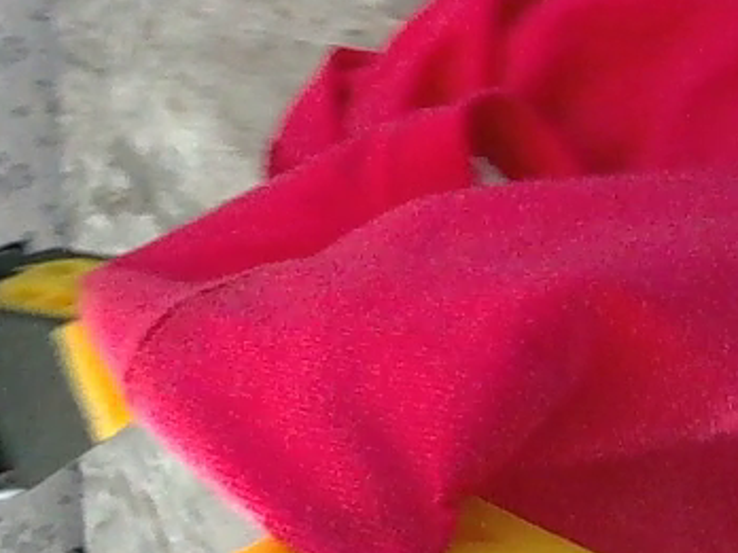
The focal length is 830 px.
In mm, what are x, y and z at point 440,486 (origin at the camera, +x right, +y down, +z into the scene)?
(7, 19, 78)

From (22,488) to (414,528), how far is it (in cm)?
20.5

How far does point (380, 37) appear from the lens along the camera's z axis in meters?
0.349

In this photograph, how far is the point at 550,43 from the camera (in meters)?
0.198

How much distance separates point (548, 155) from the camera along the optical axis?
0.192 metres

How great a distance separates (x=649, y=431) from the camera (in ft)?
0.347

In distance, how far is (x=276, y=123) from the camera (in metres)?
0.423

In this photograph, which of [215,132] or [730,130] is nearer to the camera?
[730,130]

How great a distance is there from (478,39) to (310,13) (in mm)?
191

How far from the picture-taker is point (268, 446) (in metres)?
0.081

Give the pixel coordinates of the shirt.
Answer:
[601, 331]

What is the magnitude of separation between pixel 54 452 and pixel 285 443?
17.9 centimetres

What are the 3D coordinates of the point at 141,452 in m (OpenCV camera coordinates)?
(-0.170, 0.130, 0.630)

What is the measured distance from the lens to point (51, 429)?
235 millimetres

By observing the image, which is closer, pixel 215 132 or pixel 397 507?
pixel 397 507

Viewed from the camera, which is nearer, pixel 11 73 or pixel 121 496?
pixel 121 496

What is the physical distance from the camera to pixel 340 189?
0.190 meters

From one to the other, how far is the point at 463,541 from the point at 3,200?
76.6cm
